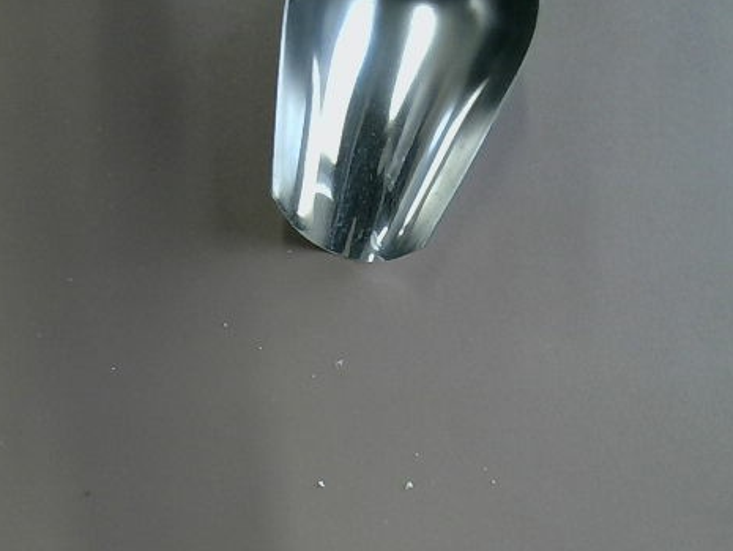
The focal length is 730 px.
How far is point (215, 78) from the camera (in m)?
0.321
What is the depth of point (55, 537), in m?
0.331
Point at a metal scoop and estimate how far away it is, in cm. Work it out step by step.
Location: (391, 82)
Opposite edges: (276, 128), (489, 128)
Size in the image = 489 - 276 = 213 px
True size ≈ 8.6 cm
Depth = focal length * true size / size in the image = 730 * 8.6 / 213 = 29.5 cm
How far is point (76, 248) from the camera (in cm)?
32.5
